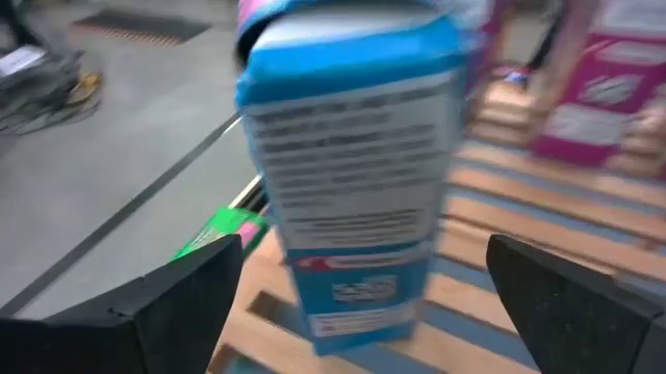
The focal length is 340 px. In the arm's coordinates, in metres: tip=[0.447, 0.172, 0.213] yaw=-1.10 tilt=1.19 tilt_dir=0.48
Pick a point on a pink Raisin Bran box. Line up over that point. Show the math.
Pink Raisin Bran box: pixel (616, 79)
Going straight down, the gripper lands at: (363, 320)
Error right in the picture ≈ 0.129 m
Error up in the picture ≈ 0.089 m
Picture right, in the arm's axes = (cos(yaw), sin(yaw)) = (cos(-1.10), sin(-1.10)) = (0.454, -0.891)
Picture up, in the arm's axes = (-sin(yaw), cos(yaw)) = (0.891, 0.454)
Move = error right × picture right + error up × picture up = 0.129 × (0.454, -0.891) + 0.089 × (0.891, 0.454) = (0.138, -0.075) m
Target = tip + move = (0.447, 0.172) + (0.138, -0.075) = (0.585, 0.097) m
Length of the move = √(0.138² + (-0.075)²) = 0.157 m
Lined up before the move (within 0.02 m)? 0.157 ≥ 0.02, so no
